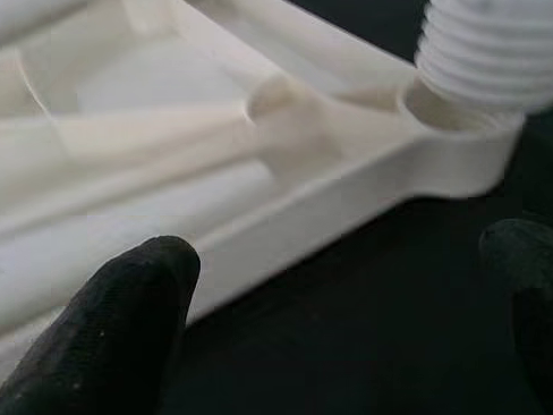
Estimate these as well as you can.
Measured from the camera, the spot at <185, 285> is 9.2 centimetres away.
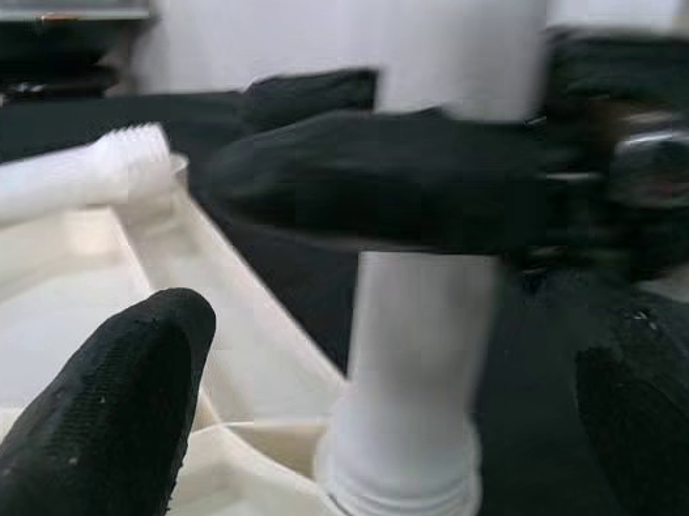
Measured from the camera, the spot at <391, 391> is 13.7 centimetres away.
